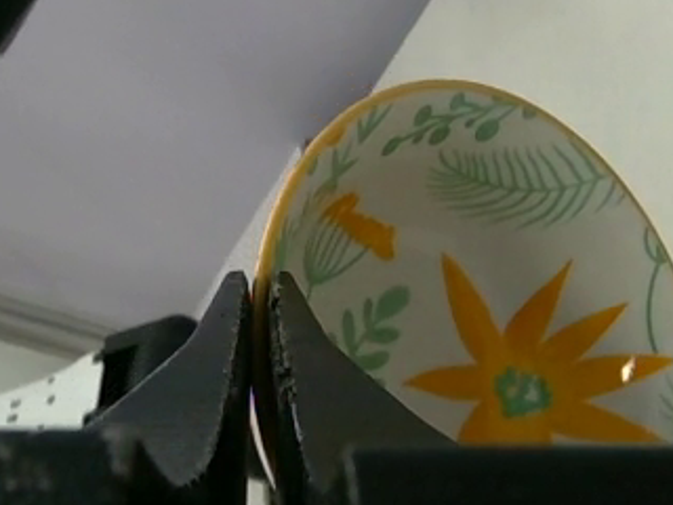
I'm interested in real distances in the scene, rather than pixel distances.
> Measure the straight-line distance from point (613,264) to point (329,171). Reply in plain English.
They're about 2.8 inches apart.
> Measure the straight-line distance from point (223,310) to point (171,339). Reply in plain English.
They're about 15.1 inches apart.
> Measure the straight-line distance from point (26,247) to point (234,45). Reply in plain English.
They're about 12.2 inches apart.
